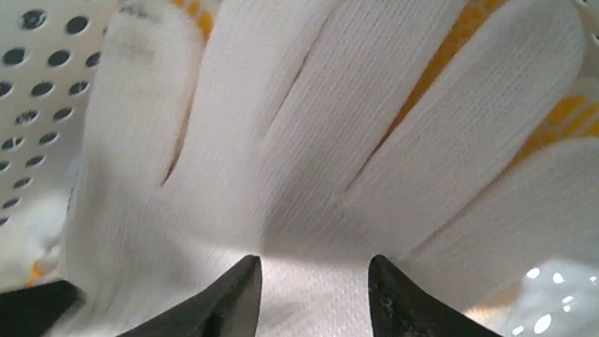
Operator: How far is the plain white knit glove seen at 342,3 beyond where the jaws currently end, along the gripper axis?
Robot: Approx. 3.0 cm
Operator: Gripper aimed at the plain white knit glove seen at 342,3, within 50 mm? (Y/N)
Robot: N
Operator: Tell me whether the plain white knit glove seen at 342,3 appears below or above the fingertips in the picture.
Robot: Above
